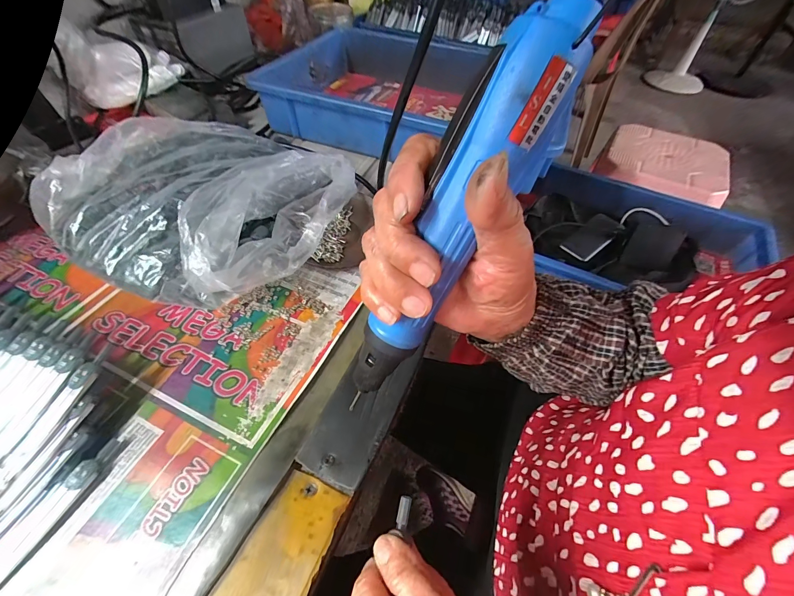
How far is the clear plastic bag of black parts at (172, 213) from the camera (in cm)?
36.5
